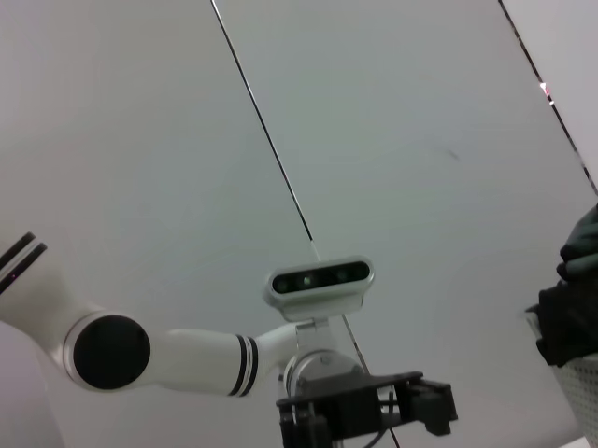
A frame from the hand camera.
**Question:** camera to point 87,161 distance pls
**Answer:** Point 87,161 sits about 79 cm away.

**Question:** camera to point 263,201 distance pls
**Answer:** Point 263,201 sits about 78 cm away.

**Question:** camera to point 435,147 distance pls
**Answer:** Point 435,147 sits about 80 cm away.

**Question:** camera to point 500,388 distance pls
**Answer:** Point 500,388 sits about 73 cm away.

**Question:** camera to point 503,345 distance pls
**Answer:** Point 503,345 sits about 74 cm away.

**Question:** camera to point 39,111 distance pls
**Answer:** Point 39,111 sits about 80 cm away.

